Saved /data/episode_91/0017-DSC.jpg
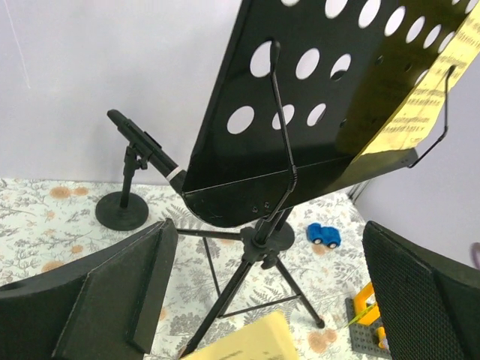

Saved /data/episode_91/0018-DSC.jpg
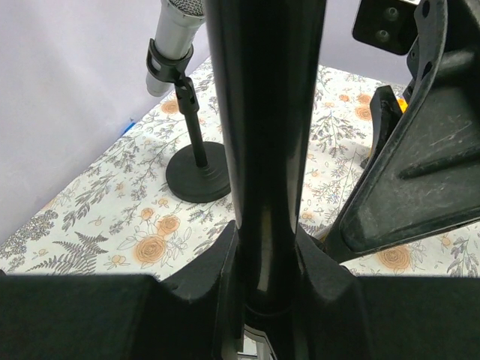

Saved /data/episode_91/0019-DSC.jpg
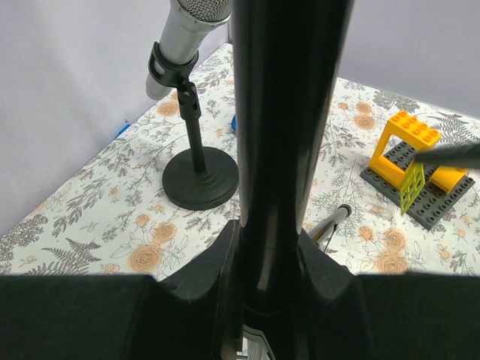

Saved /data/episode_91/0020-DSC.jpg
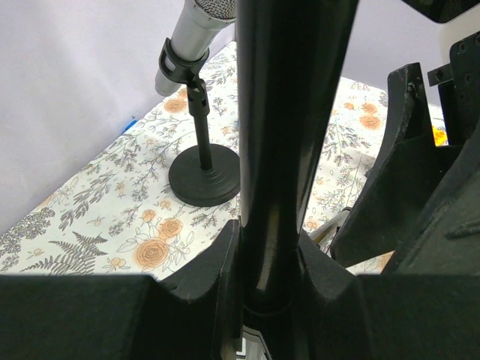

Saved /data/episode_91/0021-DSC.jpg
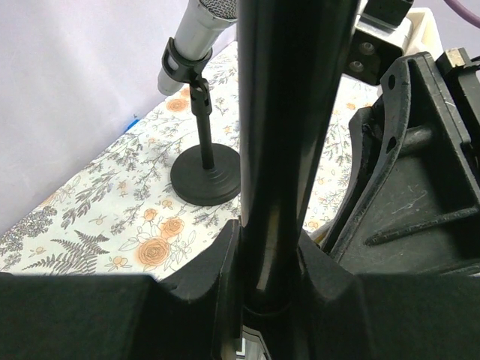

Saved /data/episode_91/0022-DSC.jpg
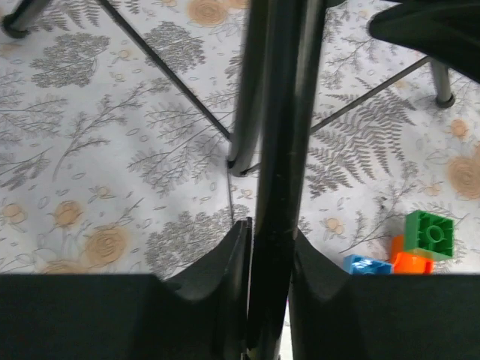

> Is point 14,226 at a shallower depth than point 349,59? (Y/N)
Y.
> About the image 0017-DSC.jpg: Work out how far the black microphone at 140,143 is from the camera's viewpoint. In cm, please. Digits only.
62.7
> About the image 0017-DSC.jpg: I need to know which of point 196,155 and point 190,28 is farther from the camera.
point 190,28
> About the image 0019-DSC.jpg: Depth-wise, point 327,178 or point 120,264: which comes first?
point 120,264
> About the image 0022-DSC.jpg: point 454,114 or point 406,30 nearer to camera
point 406,30
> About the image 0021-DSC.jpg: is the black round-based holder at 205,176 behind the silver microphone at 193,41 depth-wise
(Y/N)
Y.
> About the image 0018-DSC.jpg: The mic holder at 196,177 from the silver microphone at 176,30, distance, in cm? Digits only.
23.0
